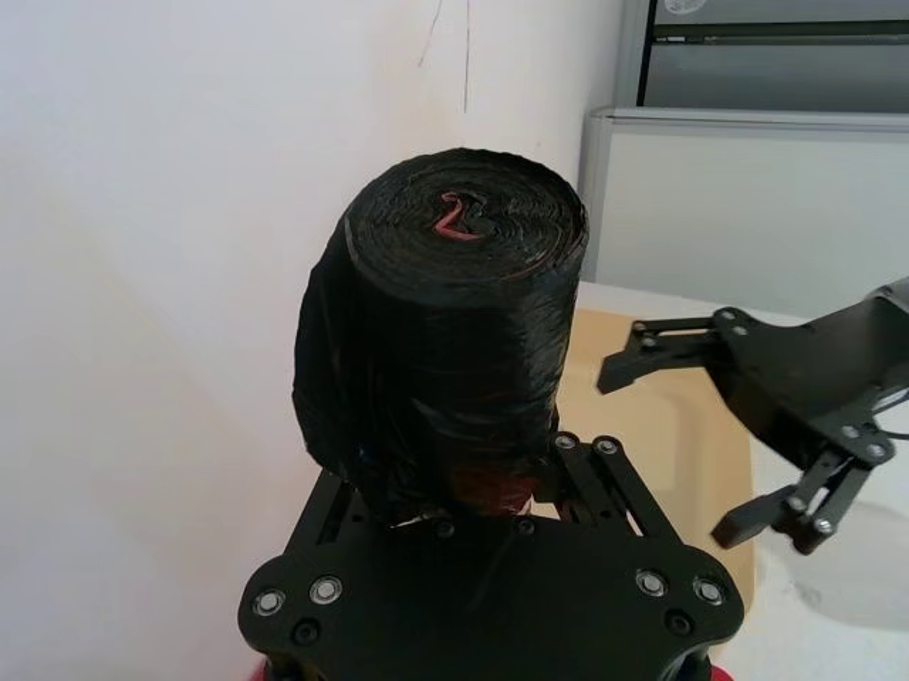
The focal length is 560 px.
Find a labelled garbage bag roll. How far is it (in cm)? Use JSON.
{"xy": [436, 311], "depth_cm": 8.6}
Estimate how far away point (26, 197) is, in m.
0.19
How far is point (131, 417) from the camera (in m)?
0.23
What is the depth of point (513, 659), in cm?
9.3
